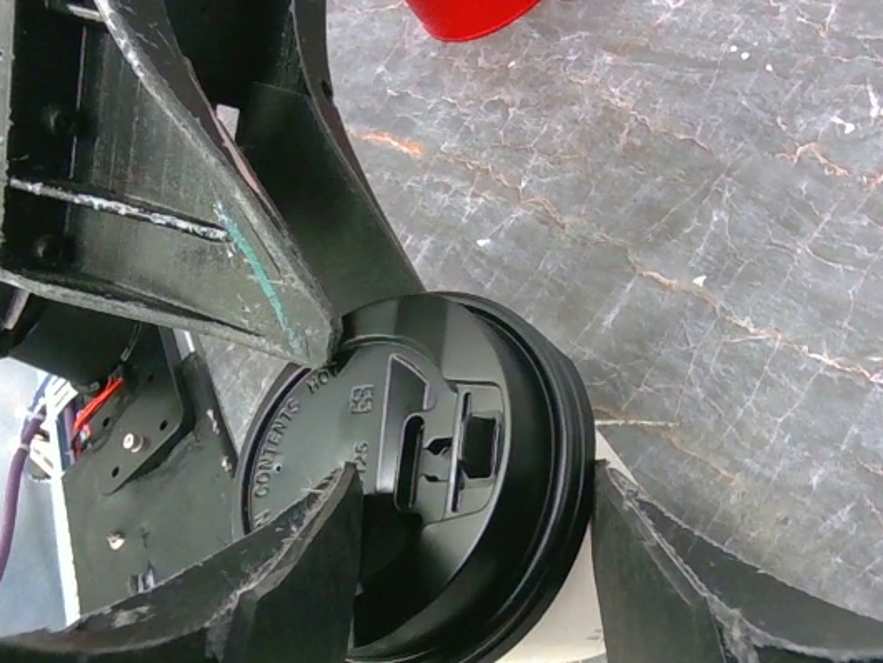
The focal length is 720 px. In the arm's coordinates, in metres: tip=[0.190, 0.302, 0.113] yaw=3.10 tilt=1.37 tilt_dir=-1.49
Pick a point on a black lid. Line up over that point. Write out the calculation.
Black lid: at (445, 403)
Where the gripper would land: (477, 483)
Gap right in the image ~ -0.001 m
Gap up in the image ~ 0.013 m
Image right, in the arm's axes = (cos(yaw), sin(yaw)) = (cos(3.10), sin(3.10)) = (-0.999, 0.042)
Image up, in the arm's axes = (-sin(yaw), cos(yaw)) = (-0.042, -0.999)
Move = gap right * image right + gap up * image up = -0.001 * (-0.999, 0.042) + 0.013 * (-0.042, -0.999) = (0.000, -0.013) m
Target = tip + move = (0.190, 0.302) + (0.000, -0.013) = (0.190, 0.289) m
Distance to move = sqrt(0.000**2 + (-0.013)**2) = 0.013 m
Lined up before the move (within 0.02 m)? 0.013 < 0.02, so yes
